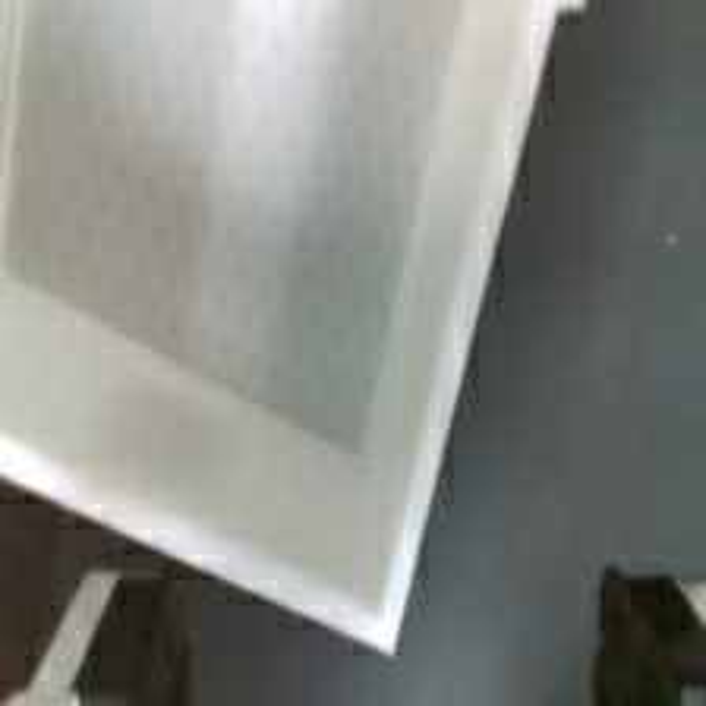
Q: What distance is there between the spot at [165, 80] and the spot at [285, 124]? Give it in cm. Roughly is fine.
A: Best guess: 3 centimeters.
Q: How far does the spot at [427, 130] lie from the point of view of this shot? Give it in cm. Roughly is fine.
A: 13 centimeters or so.
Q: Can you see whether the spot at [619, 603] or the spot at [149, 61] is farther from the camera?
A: It would be the spot at [149, 61].
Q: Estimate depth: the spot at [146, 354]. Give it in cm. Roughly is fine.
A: Approximately 13 centimeters.
